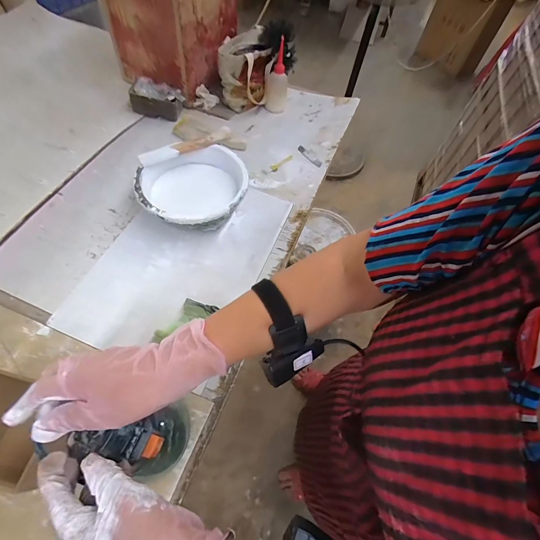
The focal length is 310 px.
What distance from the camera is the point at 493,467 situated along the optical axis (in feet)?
0.508

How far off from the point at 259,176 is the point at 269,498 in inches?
39.39

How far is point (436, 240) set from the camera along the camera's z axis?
0.722 ft

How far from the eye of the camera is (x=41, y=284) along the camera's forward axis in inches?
22.56

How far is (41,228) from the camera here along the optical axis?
0.625 m

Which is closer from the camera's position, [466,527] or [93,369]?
[466,527]

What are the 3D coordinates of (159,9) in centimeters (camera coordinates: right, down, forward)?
(-25.6, -60.1, 70.3)

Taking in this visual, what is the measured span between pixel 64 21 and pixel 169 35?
631 millimetres

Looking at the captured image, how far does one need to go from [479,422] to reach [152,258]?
573mm

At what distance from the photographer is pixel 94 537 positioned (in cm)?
22.7

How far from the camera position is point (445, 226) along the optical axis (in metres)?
0.214

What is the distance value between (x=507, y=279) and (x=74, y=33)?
137.1 centimetres

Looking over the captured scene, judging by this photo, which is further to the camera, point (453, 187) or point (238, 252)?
point (238, 252)

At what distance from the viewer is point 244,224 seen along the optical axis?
2.167 feet

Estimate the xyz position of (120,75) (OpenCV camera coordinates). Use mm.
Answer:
(-458, -597, 930)

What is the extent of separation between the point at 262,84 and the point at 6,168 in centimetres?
67.9

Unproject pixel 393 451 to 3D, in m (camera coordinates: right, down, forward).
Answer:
(0.088, 0.129, 0.219)

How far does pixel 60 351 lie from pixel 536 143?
24.88 inches

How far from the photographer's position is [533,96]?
88.9cm

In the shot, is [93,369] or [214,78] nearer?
[93,369]

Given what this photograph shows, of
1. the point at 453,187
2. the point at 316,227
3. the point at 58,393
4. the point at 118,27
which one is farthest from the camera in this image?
the point at 316,227

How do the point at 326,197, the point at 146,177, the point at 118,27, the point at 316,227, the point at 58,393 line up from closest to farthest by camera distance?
the point at 58,393
the point at 146,177
the point at 118,27
the point at 316,227
the point at 326,197

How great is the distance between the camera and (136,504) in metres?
0.236
